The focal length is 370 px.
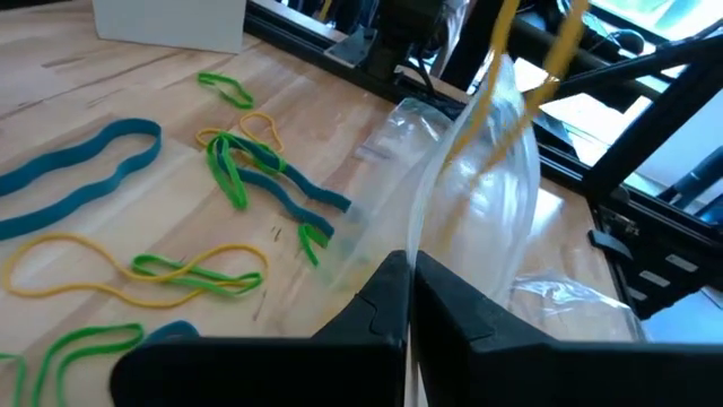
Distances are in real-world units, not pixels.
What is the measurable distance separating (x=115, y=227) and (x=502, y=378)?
28.0 centimetres

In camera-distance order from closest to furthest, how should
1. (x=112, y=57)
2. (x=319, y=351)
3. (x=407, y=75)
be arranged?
(x=319, y=351) → (x=112, y=57) → (x=407, y=75)

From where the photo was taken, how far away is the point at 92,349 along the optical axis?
19.5 centimetres

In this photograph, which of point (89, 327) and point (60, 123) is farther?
point (60, 123)

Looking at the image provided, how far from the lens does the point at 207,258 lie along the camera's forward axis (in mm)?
259

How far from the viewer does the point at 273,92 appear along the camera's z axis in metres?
0.451

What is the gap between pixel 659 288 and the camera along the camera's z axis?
56.7 cm

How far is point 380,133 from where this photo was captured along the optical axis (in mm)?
460

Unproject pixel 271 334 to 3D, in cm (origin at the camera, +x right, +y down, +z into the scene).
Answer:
(-6.1, 8.3, 23.7)

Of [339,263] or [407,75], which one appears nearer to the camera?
[339,263]

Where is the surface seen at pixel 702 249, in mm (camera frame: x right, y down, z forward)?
(479, 61, 514)

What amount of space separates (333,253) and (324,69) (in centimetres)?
34.0

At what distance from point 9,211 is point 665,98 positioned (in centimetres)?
64.8

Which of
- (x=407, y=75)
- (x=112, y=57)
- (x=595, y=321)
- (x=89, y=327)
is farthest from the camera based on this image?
(x=407, y=75)

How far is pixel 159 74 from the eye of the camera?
1.299ft

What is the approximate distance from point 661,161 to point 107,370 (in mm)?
2794

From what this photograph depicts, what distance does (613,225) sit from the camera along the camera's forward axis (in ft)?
1.721

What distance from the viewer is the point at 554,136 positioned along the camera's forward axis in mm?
579

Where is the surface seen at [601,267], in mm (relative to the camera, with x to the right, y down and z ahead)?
(276, 71, 423)

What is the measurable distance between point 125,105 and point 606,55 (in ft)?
2.609

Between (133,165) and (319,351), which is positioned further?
(133,165)

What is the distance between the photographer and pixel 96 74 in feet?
1.184

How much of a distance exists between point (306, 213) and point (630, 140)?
44.9 centimetres
